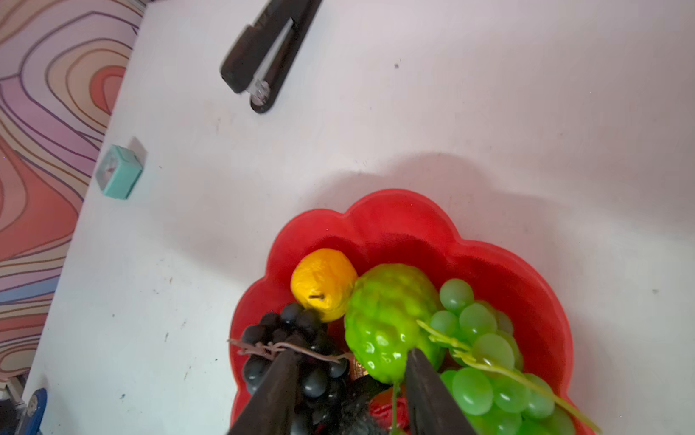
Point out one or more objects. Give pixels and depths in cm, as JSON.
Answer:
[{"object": "black stapler", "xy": [272, 41], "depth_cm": 31.3}]

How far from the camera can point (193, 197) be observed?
38.6 centimetres

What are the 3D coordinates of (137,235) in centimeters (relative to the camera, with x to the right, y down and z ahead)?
(-31.3, 2.4, 43.2)

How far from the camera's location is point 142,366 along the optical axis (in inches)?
15.04

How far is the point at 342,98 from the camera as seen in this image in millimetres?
299

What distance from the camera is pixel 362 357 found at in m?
0.18

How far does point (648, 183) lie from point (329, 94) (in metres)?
0.27

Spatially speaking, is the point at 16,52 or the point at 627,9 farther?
the point at 16,52

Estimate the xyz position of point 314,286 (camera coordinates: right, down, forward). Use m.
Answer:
(-0.024, 0.045, 0.208)

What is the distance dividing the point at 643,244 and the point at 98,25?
32.54 inches

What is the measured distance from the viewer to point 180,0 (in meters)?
0.48

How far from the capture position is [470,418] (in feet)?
0.46

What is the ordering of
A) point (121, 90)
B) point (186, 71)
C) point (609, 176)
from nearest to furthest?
point (609, 176) < point (186, 71) < point (121, 90)

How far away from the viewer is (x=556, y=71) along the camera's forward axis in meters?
0.21

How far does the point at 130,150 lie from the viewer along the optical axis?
0.47 meters

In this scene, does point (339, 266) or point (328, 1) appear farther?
point (328, 1)

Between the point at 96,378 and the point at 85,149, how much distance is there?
0.40m

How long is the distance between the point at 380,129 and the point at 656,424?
0.26 metres
